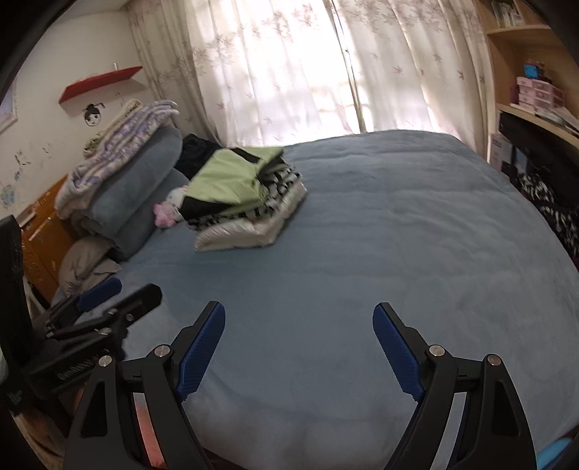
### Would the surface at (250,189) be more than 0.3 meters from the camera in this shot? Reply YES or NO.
YES

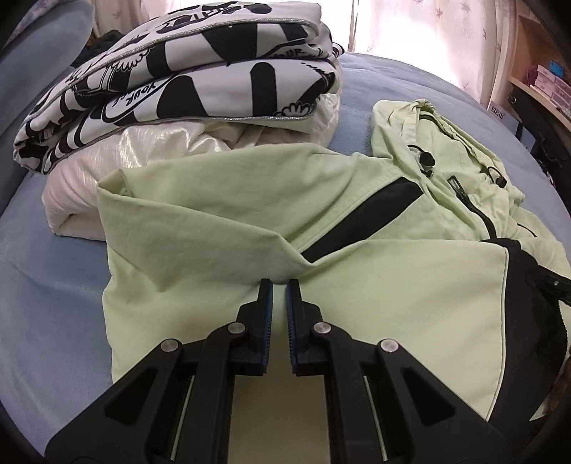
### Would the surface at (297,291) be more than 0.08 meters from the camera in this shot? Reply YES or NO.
YES

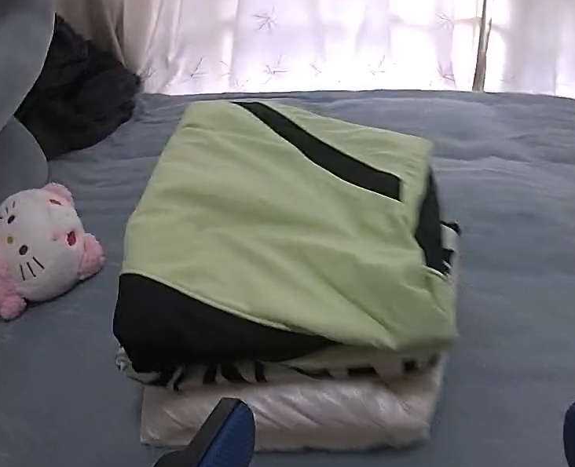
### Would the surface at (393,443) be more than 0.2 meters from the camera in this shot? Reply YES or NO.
YES

